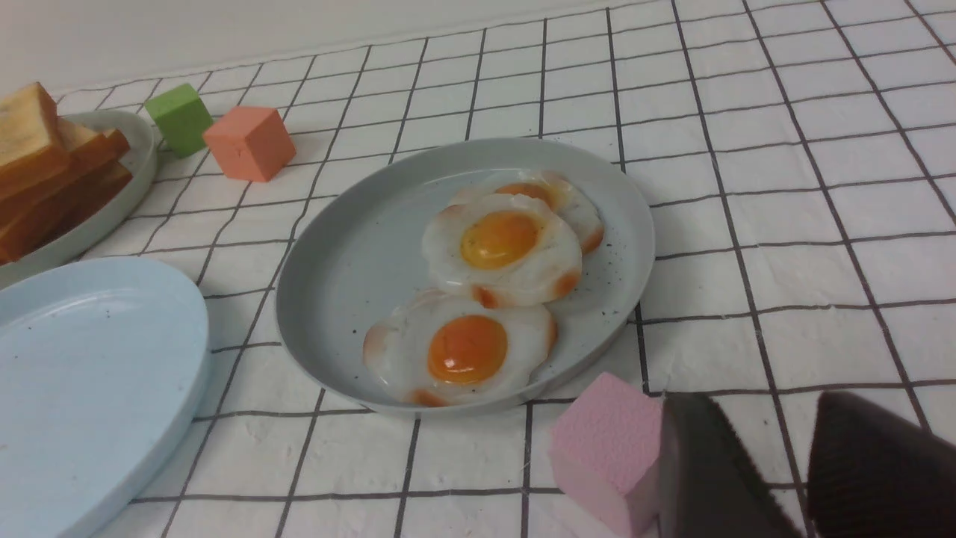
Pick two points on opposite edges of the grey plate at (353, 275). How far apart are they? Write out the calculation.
True size: about 18.2 cm
Opposite edges: (276, 317), (653, 242)
Size in pixels = sqrt((653 - 276)^2 + (317 - 242)^2) = 384 px
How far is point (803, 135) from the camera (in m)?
0.368
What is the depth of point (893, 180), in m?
0.330
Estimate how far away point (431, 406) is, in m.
0.284
